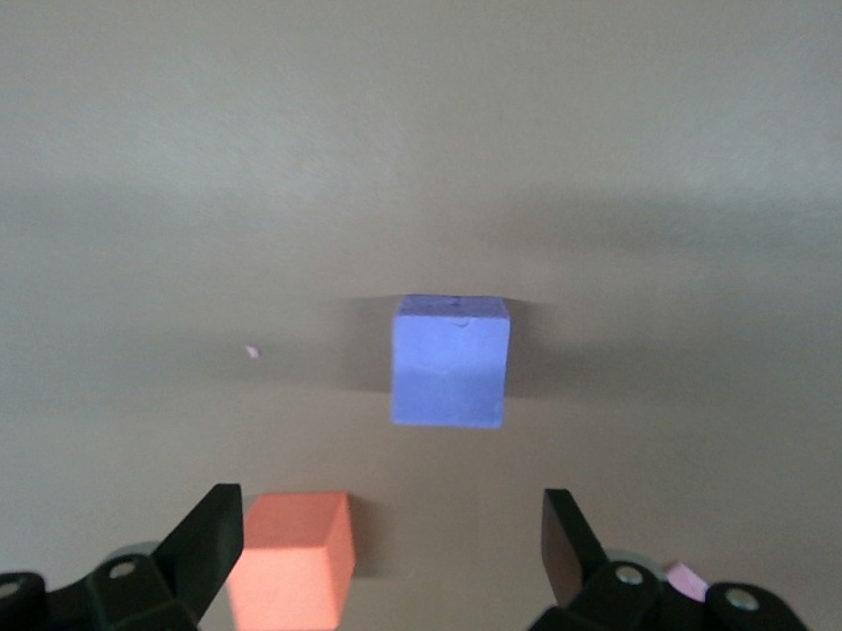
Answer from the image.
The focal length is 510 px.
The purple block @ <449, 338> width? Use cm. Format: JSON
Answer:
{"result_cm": 5.8}
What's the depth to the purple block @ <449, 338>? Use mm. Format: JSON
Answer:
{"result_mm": 262}
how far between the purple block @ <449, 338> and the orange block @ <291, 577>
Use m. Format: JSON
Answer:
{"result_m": 0.176}
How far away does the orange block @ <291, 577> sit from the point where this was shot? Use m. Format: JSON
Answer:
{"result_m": 0.302}
